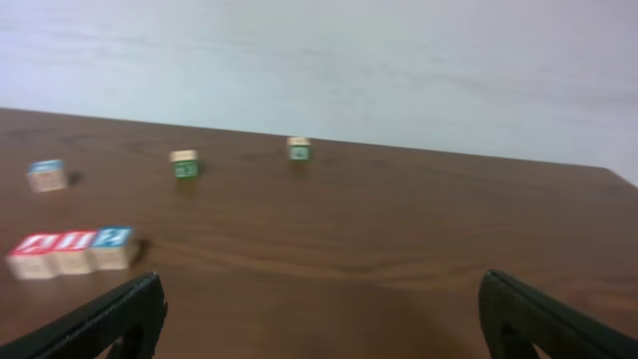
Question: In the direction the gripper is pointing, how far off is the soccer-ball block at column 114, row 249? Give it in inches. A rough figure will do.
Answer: Approx. 7 in.

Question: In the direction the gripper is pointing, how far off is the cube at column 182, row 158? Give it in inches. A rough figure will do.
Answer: Approx. 14 in.

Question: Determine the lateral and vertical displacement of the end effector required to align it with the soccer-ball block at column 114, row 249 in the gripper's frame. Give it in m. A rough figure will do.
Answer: 0.19 m left, then 0.12 m down.

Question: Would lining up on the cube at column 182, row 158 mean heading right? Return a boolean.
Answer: False

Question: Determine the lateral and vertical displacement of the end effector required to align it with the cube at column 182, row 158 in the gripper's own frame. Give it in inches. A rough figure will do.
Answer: 7 in left, then 4 in down.

